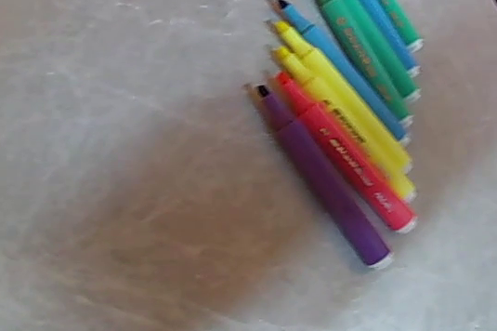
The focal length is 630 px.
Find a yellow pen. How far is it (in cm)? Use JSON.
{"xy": [318, 88], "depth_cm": 36.4}
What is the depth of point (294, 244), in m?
0.32
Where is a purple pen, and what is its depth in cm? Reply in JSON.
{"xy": [322, 178], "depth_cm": 34.1}
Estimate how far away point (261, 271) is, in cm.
30.2
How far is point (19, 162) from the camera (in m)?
0.24
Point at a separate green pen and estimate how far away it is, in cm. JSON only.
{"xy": [330, 6], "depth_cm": 41.1}
